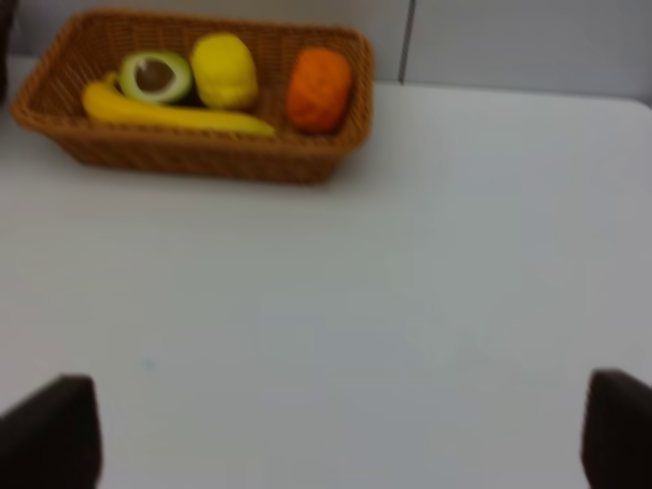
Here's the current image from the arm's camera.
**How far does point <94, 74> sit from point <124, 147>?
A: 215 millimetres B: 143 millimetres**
B

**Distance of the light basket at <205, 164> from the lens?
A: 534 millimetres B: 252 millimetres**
A

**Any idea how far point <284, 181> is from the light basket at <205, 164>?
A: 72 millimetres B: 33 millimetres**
A

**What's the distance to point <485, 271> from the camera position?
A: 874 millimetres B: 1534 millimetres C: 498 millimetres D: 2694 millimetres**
C

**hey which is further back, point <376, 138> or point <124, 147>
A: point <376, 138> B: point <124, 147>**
A

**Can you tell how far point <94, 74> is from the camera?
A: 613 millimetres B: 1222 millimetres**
A

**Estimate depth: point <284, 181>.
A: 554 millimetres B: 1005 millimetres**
A

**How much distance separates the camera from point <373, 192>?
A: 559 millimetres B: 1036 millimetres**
A

